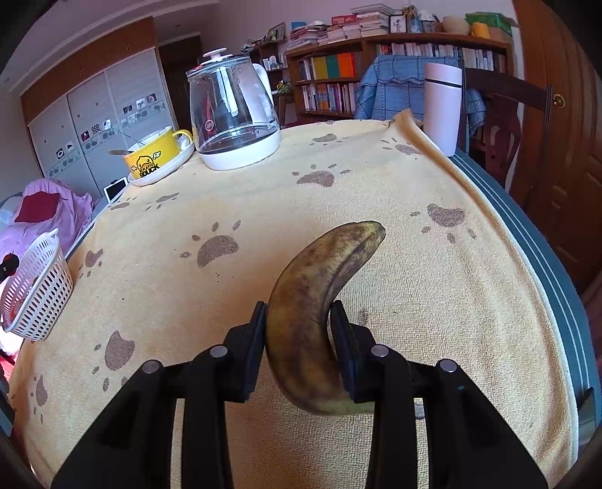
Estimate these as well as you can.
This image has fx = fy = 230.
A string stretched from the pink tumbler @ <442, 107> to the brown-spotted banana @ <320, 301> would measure 36.0 cm.
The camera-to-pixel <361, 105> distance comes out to 98.9 cm.
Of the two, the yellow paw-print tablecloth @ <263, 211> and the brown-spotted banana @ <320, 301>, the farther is the yellow paw-print tablecloth.
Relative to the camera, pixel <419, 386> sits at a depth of 6.0 cm.
